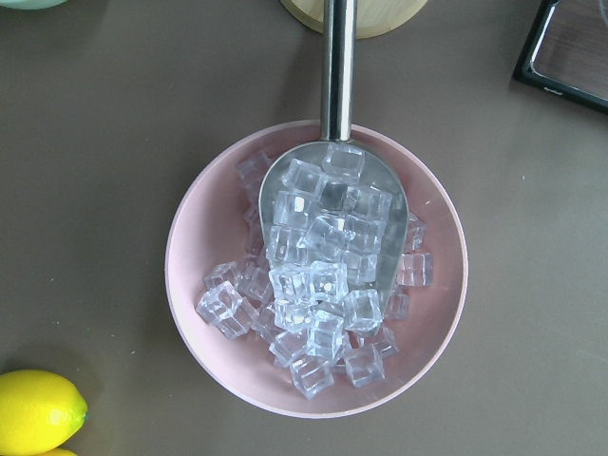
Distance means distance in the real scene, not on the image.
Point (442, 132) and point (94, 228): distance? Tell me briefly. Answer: Somewhere around 12.4 in.
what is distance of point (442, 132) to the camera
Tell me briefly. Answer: Point (442, 132) sits about 14.8 in away.
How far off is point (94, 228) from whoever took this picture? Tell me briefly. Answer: 15.4 in, roughly.
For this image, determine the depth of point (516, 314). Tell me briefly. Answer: Looks like 15.1 in.
